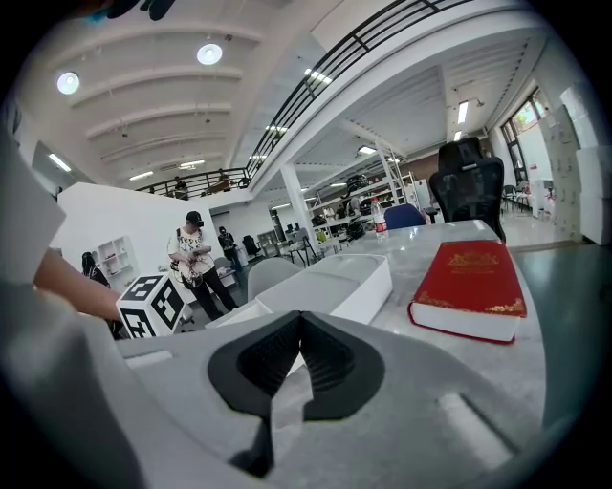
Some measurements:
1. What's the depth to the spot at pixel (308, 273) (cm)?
36.5 centimetres
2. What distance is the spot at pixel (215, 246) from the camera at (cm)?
299.1 centimetres
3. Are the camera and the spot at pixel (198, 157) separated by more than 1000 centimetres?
No
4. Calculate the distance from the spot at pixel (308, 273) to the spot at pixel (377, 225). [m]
0.553 metres
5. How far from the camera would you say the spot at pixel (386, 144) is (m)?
3.406 metres
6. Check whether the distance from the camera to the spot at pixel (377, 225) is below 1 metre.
Yes
